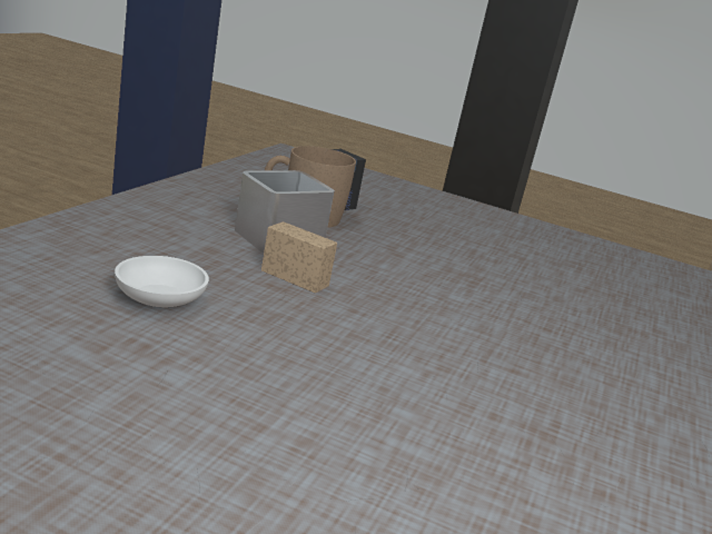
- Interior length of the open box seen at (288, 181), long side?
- 77 mm
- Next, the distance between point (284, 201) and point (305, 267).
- 102 mm
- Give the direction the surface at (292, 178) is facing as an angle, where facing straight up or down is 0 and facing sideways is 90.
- 88 degrees
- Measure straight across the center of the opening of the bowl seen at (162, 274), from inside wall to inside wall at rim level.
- 82 mm
